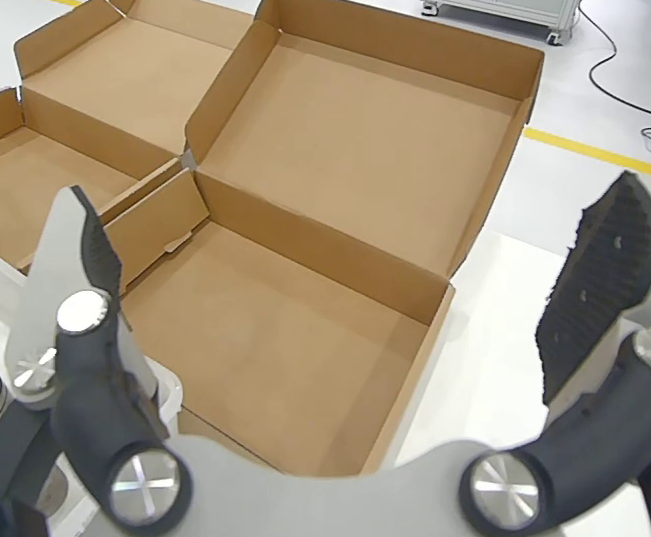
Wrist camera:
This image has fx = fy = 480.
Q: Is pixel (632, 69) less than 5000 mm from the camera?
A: yes
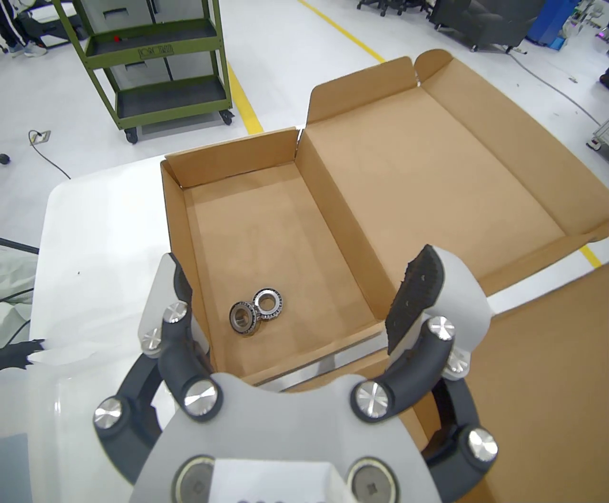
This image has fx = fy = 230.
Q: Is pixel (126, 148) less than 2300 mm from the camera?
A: yes
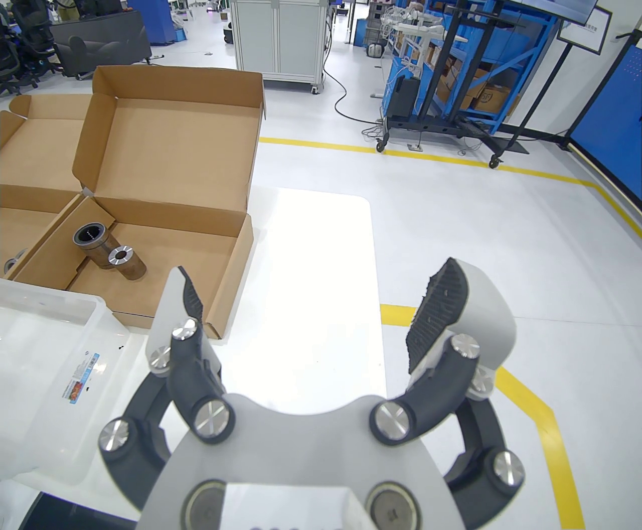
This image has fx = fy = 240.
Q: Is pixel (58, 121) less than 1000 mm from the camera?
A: yes
